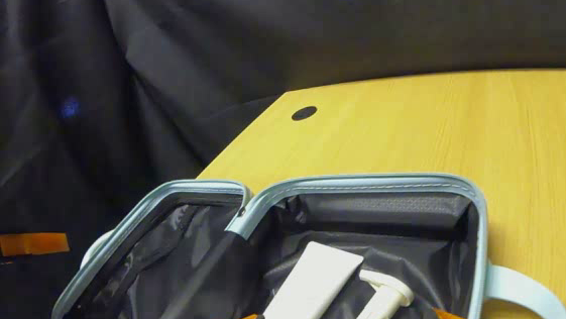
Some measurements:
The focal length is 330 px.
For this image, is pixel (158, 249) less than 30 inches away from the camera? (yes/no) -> Yes.
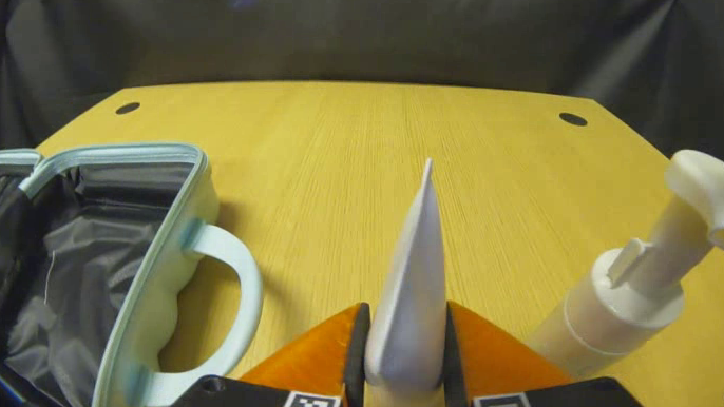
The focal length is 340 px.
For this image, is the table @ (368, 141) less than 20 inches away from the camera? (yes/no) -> Yes.
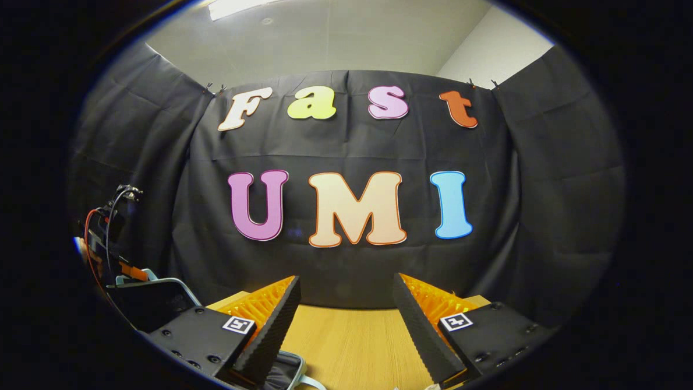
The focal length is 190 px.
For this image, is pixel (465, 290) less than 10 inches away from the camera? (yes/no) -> No.
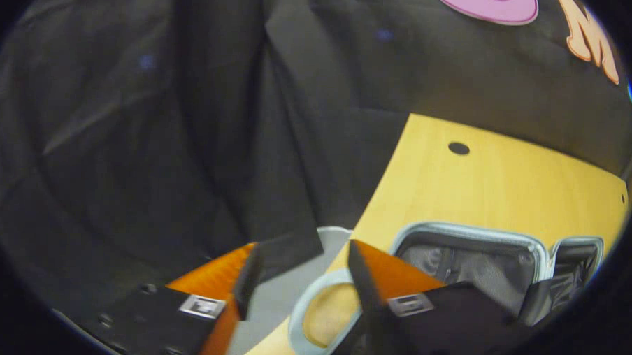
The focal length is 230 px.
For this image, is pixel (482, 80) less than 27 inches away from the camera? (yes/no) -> Yes.
